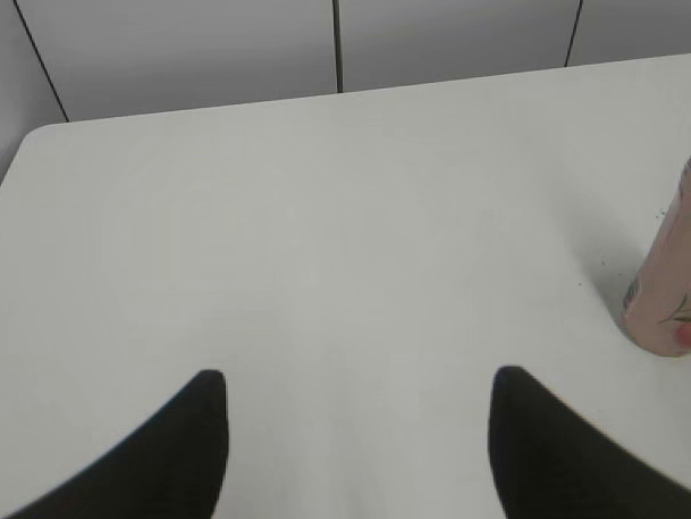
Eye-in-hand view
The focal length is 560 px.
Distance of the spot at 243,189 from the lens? Approximately 59.9 centimetres
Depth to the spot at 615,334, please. Approximately 44.6 centimetres
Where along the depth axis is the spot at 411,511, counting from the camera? Approximately 36.0 centimetres
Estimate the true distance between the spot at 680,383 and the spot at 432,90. Approximately 46.2 centimetres
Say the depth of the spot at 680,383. Approximately 41.5 centimetres
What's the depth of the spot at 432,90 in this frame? Approximately 72.8 centimetres
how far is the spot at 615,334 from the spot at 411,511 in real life Approximately 21.7 centimetres
